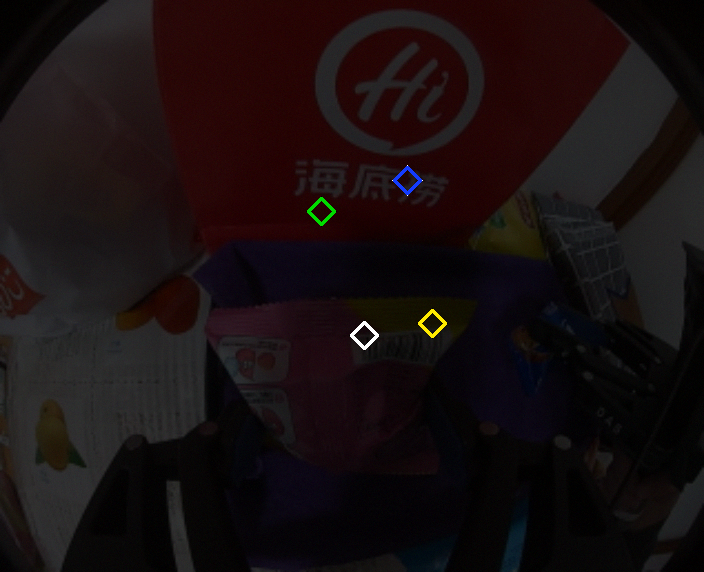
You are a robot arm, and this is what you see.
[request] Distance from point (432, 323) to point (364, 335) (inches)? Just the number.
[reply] 1.0
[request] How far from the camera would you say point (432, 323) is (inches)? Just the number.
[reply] 3.7
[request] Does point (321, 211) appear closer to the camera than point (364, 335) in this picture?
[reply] no
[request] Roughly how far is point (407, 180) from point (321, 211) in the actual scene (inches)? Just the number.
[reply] 2.3
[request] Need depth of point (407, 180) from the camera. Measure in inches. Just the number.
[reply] 5.9
